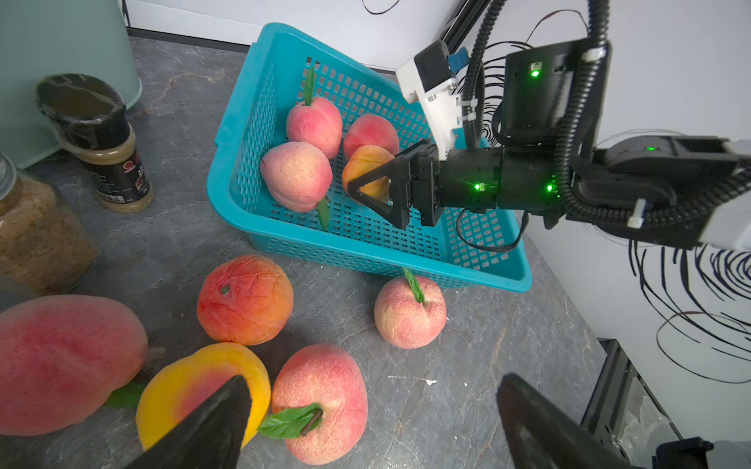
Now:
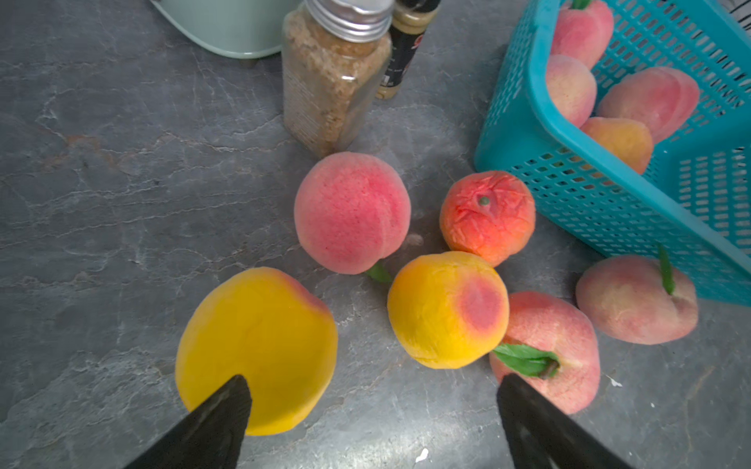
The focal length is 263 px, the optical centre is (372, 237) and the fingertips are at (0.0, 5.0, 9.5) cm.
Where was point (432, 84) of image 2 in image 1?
[197, 182]
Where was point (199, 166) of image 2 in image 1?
out of view
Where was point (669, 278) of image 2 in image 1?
[416, 289]
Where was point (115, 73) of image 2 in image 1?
out of view
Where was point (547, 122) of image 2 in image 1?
[237, 226]
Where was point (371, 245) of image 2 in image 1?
[58, 395]
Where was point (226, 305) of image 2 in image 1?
out of view
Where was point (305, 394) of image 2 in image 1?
out of view
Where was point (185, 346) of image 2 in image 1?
out of view
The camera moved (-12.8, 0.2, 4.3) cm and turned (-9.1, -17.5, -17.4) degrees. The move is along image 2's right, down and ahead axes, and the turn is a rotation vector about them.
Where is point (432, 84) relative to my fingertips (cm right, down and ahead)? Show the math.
Match in image 1: (197, 182)
Lens distortion: small
With the camera's turn undone = (197, 182) rotated by (9.1, 17.5, 17.4) degrees = (316, 111)
Shift in x = 316 - 432 = -116 px
Pixels from centre = 316 - 372 = -56 px
Depth = (focal length * move right - pixels from centre * move ahead) / shift = (263 * (-12.8) - (-56) * 4.3) / (-116) = (-3366.4 - (-240.8)) / (-116) = -3125.6 / (-116) = 26.9 cm
Right of the camera ≈ 6.1 cm
Down from the camera ≈ -14.7 cm
From the fingertips = (right, down, depth) - fingertips = (6.1, -14.7, 26.9) - (0.0, 5.0, 9.5) = (6.1, -19.7, 17.4) cm
Would closing now pinch that exact spot? no
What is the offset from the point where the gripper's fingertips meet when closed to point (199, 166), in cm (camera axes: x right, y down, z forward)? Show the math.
Match in image 1: out of view, so can't triangulate
Depth ≈ 18.7 cm
Right of the camera ≈ -12.4 cm
Down from the camera ≈ -4.7 cm
From the fingertips = (right, down, depth) - fingertips = (-12.4, -4.7, 18.7) - (0.0, 5.0, 9.5) = (-12.4, -9.7, 9.2) cm
Would closing now pinch that exact spot? no
